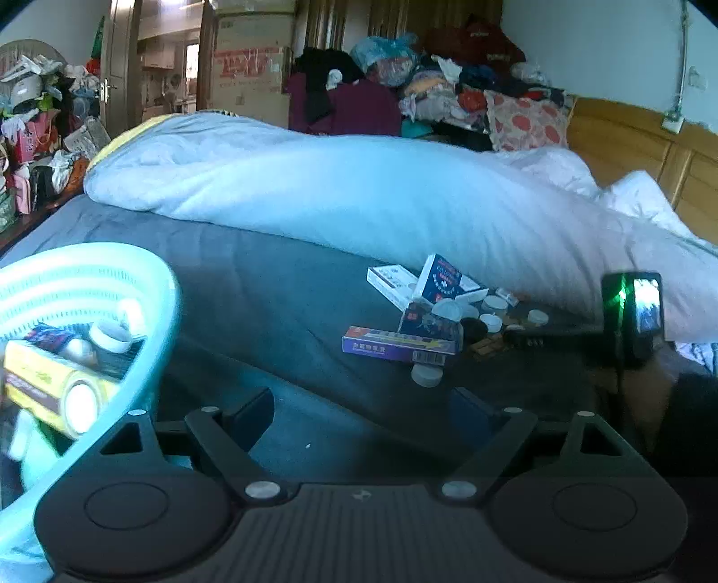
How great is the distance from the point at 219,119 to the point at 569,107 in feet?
4.963

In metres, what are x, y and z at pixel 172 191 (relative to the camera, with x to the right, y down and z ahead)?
(-0.396, -0.250, 0.575)

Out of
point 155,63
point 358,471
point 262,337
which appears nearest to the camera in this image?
point 358,471

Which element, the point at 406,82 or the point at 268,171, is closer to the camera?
the point at 268,171

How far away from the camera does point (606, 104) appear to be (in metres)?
0.962

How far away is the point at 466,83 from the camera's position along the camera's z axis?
4.544ft

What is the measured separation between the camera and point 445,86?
1.420m

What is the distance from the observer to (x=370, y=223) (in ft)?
1.734

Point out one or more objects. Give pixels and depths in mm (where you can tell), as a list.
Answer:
- yellow box (50,386)
- pale green slotted basket (148,287): 229 mm
- blue box (438,278): 426 mm
- purple carton (400,345): 342 mm
- grey bed sheet (269,287): 441 mm
- white-capped bottle (110,337)

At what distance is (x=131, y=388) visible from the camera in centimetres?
12.5

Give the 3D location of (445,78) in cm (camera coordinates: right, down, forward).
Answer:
(42.9, -124.4, 141.6)

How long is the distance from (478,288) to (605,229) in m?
0.327

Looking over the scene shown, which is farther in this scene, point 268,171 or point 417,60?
point 417,60

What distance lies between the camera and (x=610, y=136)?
0.968 meters

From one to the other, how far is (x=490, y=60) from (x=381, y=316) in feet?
5.862

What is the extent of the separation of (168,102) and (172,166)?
4.928 m

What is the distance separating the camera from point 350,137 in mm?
574

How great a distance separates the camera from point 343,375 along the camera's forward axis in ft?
1.081
